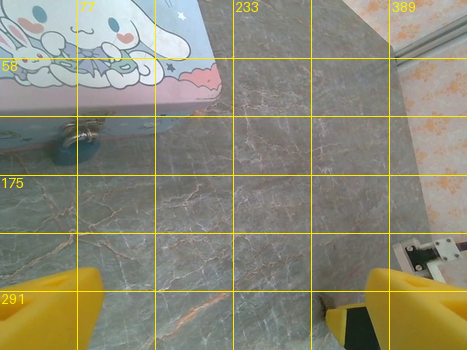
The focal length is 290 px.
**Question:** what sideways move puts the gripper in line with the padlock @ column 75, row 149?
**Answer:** 9.7 centimetres to the left

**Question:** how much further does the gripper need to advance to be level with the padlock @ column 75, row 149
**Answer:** approx. 9.3 centimetres

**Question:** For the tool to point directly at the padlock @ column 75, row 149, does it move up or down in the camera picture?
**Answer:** up

